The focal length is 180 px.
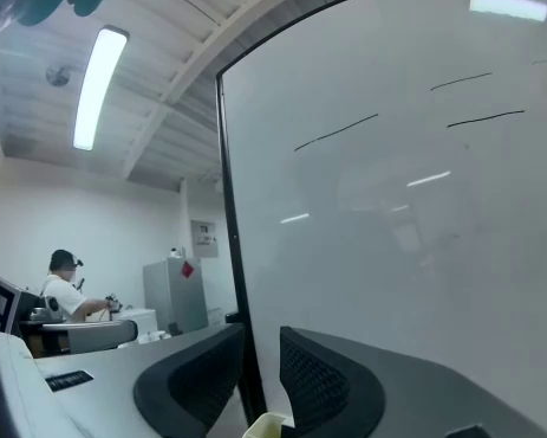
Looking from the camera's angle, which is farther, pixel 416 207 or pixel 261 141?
pixel 261 141

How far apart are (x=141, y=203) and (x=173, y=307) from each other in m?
1.806

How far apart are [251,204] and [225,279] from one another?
3169 mm

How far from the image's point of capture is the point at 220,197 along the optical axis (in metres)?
3.720

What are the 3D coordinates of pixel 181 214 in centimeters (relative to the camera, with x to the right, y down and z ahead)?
(-168.0, -9.5, 304.0)

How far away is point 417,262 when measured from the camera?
0.570 ft

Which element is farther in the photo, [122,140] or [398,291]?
[122,140]

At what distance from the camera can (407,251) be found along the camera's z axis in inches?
7.18

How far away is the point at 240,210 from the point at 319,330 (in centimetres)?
23.4

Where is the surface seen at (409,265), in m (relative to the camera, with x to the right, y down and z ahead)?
(0.160, 0.052, 0.178)

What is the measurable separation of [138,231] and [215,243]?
136.2 centimetres

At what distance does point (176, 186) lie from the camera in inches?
125.74

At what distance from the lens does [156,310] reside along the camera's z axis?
187.2 centimetres

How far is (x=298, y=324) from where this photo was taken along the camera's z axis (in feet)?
0.754

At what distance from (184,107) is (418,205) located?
2392 millimetres

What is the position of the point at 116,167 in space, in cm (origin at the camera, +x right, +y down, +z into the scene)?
(-254.8, -89.8, 230.4)

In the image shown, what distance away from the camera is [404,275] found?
0.179m

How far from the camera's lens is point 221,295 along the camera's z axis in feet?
9.712

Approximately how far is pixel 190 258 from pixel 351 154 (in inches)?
96.98

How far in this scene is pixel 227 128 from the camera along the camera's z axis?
0.386 meters

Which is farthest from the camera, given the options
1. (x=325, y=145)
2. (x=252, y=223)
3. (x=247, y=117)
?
(x=247, y=117)

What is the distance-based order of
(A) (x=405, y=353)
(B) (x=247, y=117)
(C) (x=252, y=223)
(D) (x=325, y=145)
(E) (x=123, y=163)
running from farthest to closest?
1. (E) (x=123, y=163)
2. (B) (x=247, y=117)
3. (C) (x=252, y=223)
4. (D) (x=325, y=145)
5. (A) (x=405, y=353)
